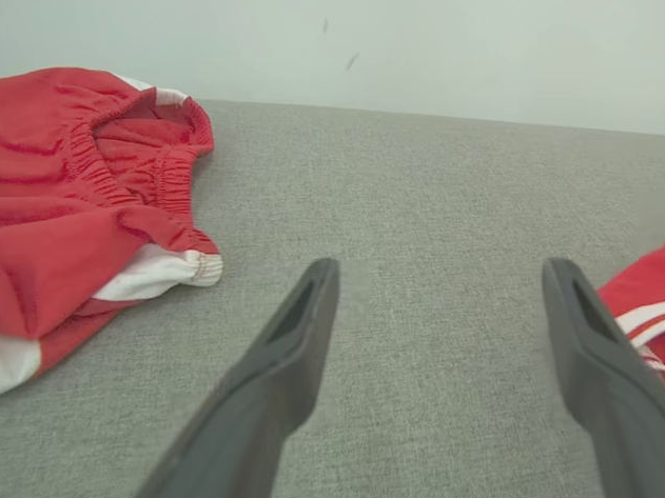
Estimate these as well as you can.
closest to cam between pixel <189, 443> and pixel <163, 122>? Pixel <189, 443>.
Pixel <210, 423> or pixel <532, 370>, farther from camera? Pixel <532, 370>.
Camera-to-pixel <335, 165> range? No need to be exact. ~352 mm.
